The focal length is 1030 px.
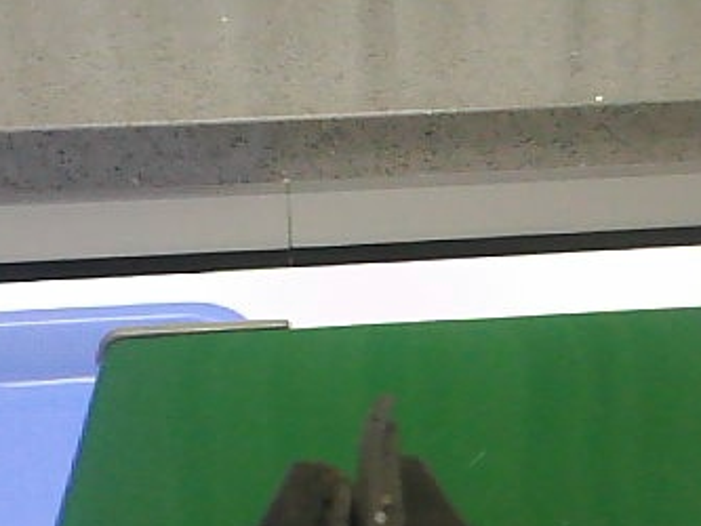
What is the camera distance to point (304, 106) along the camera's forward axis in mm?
576

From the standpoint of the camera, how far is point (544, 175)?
58.9 centimetres

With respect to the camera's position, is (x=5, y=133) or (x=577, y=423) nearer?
(x=577, y=423)

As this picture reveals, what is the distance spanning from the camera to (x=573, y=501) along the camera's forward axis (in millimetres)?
339

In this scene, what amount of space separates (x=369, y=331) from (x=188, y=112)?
8.07 inches

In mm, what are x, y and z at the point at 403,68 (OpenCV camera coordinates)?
(32, -117, 626)

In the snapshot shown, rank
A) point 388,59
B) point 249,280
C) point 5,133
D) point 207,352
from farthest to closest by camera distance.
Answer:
point 388,59
point 249,280
point 5,133
point 207,352

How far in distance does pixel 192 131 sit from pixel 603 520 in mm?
321

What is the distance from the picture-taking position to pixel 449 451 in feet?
1.187

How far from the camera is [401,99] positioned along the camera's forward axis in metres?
0.581

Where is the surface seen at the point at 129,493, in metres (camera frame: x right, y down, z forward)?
(-0.074, 0.077, 0.344)

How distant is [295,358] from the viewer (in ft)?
1.344

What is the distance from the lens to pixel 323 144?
0.570 m

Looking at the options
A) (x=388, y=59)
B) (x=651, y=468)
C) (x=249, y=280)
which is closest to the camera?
(x=651, y=468)

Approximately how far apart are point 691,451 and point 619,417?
28mm

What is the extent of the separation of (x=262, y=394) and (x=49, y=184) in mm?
241

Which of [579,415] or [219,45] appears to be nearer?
[579,415]

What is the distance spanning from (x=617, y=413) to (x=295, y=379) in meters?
0.121

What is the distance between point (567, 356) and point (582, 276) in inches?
7.74

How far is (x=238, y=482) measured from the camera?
0.349 m

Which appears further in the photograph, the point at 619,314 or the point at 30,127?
the point at 30,127

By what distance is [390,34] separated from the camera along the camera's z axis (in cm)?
68.0

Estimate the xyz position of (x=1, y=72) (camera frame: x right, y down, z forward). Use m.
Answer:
(-0.208, -0.113, 0.624)
